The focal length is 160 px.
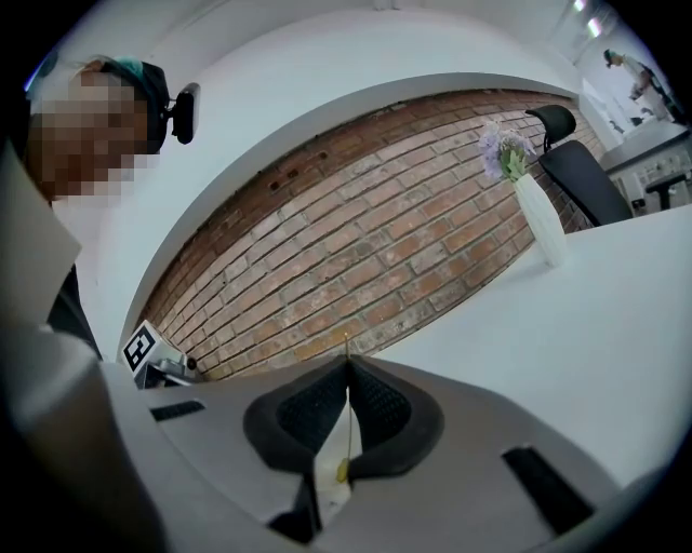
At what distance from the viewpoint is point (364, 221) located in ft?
1.517

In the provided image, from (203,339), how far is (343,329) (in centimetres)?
61.7

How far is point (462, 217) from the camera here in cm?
42.7

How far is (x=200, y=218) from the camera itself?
468 mm

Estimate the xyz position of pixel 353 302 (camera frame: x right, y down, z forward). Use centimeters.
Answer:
(1.4, 7.9, 46.0)

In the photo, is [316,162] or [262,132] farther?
[316,162]

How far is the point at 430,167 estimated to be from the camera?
1.450 feet

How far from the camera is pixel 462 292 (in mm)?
421

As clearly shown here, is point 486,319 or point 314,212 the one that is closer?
point 486,319

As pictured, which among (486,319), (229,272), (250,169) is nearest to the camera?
(486,319)

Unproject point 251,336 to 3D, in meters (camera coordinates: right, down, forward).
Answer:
(-0.336, 0.214, 0.502)

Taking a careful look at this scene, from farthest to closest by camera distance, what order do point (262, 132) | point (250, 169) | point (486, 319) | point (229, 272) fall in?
point (229, 272)
point (250, 169)
point (262, 132)
point (486, 319)

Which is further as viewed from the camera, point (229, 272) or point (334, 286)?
point (229, 272)

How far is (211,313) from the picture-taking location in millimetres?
529

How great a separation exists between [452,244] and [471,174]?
0.277m

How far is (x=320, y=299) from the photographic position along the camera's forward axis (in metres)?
0.472

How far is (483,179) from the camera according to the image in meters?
0.418

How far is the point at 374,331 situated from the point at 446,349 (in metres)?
0.204

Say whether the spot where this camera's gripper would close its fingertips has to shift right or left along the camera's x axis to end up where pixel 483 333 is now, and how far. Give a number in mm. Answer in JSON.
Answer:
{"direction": "right", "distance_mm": 270}

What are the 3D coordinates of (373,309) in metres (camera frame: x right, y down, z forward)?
(0.072, 0.097, 0.452)

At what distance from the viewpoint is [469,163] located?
425 mm

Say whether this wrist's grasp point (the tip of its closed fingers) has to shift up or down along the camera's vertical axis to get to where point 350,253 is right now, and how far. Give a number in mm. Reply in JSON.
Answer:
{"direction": "up", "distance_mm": 116}

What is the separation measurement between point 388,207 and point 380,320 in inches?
12.92

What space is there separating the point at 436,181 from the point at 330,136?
0.401 m

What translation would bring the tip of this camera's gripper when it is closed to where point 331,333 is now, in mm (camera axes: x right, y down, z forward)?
(-42, 119, 358)

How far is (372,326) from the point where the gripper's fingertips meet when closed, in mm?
365

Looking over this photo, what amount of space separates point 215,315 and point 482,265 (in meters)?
0.950
